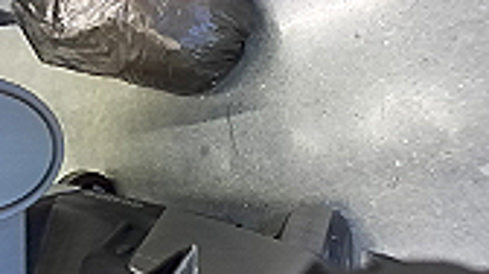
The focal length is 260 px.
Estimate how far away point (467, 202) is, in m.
0.321
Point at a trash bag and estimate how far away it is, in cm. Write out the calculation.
Position in the image: (161, 45)
Endpoints: (36, 48), (243, 48)
Apparent span = 243 - 36 = 207 px
True span ~ 31.9 cm
Depth = focal length * true span / apparent span = 260 * 31.9 / 207 = 40.1 cm
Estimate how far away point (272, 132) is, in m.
0.455
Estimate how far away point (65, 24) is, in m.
0.365
